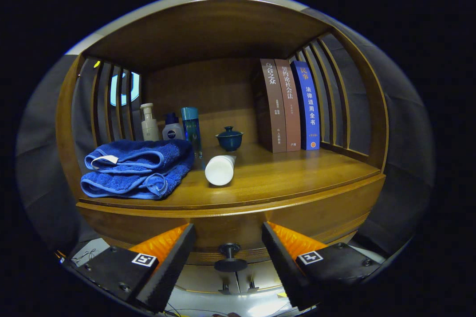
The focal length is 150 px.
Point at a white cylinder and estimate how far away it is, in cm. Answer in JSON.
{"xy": [219, 170], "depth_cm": 18.0}
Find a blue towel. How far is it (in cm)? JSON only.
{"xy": [146, 156], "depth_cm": 18.4}
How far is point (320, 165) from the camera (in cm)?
21.3
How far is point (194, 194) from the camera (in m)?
0.173
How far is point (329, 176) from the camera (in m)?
0.168
